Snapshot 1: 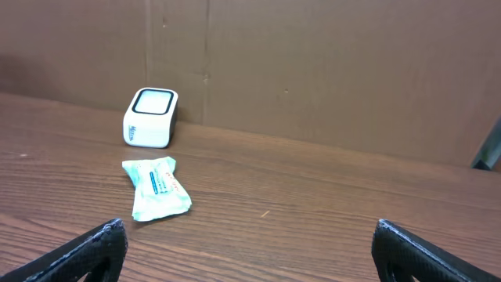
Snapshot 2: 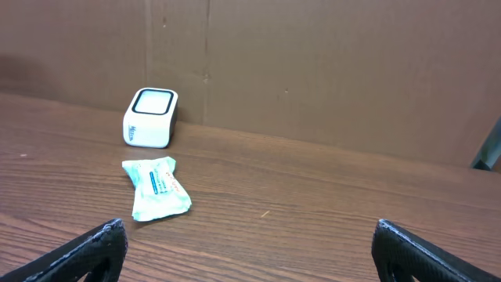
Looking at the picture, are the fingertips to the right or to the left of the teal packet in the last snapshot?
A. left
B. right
B

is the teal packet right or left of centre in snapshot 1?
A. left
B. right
A

